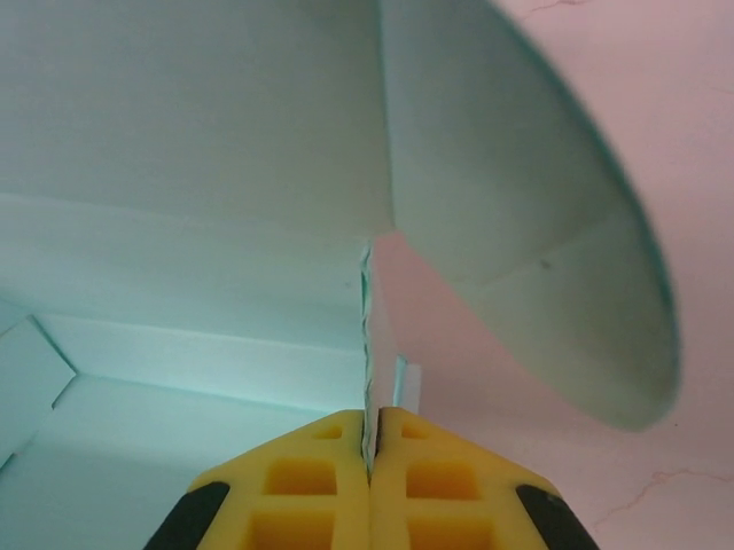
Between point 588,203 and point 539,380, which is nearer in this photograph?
point 539,380

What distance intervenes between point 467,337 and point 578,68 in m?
0.13

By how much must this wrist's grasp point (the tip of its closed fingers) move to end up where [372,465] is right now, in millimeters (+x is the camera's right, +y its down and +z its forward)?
(0, -5, -26)

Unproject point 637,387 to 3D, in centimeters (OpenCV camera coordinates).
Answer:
(10.1, 4.2, 16.6)

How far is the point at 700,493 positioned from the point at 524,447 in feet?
0.19

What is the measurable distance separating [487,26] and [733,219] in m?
0.14

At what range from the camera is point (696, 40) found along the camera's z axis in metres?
0.20

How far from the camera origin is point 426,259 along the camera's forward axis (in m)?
0.21

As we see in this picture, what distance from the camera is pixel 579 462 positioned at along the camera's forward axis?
0.534ft

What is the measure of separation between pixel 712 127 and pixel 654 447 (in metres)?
0.13

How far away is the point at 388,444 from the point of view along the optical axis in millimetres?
75

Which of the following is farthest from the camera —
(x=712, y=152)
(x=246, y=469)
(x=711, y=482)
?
(x=712, y=152)

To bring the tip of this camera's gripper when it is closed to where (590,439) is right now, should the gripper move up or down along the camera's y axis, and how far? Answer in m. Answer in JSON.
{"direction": "down", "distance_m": 0.027}

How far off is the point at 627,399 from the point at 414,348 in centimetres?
8.1

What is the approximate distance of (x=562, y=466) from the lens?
0.16 metres

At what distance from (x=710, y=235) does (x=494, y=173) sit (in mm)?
88

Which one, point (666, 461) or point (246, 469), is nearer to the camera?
point (246, 469)

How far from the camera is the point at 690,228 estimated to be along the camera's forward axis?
0.583 ft

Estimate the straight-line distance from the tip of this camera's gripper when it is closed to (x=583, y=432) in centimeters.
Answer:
10.9

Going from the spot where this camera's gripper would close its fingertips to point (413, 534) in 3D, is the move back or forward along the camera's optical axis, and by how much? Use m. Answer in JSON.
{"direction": "back", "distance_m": 0.039}

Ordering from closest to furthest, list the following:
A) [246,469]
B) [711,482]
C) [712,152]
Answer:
[246,469] < [711,482] < [712,152]

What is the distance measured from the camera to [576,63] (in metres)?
0.20

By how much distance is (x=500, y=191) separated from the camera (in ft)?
0.67

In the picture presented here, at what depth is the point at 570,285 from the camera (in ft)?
0.62

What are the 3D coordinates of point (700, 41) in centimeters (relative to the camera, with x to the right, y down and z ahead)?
(14.8, -10.3, 19.8)

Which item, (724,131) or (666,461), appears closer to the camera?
(666,461)

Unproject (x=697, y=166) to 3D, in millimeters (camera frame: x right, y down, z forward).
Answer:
(137, -45, 184)
